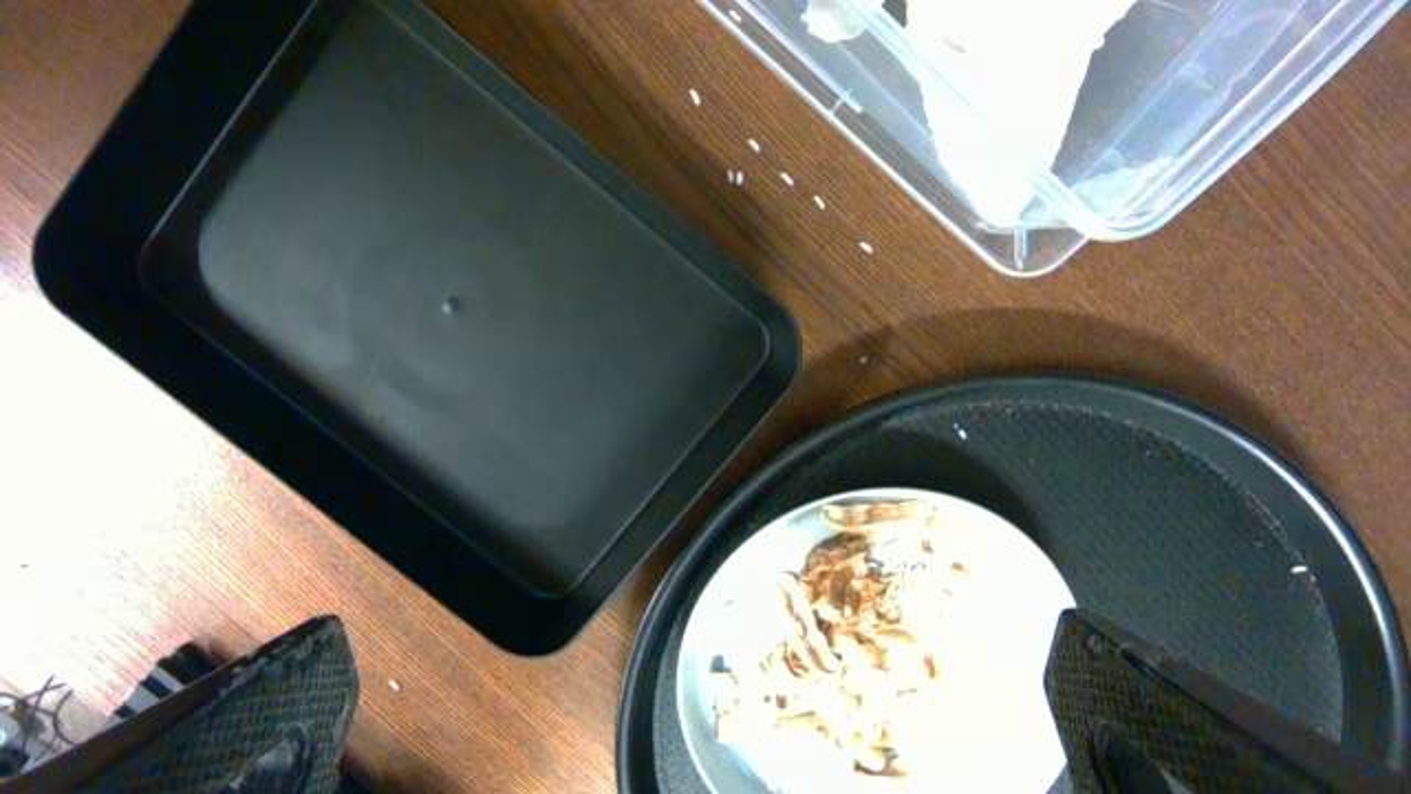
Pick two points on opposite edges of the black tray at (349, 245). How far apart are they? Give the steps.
Real size ~ 28.0 cm
Opposite edges: (142, 82), (690, 502)
Size in pixels = sqrt((690 - 142)**2 + (502 - 82)**2) = 690 px
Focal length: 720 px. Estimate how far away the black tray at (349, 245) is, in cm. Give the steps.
Depth = focal length * real size / size in pixels = 720 * 28.0 / 690 = 29.2 cm
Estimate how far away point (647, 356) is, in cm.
32.8
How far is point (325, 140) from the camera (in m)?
0.317
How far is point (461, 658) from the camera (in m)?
0.349
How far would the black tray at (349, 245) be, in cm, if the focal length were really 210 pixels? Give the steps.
Depth = focal length * real size / size in pixels = 210 * 28.0 / 690 = 8.5 cm
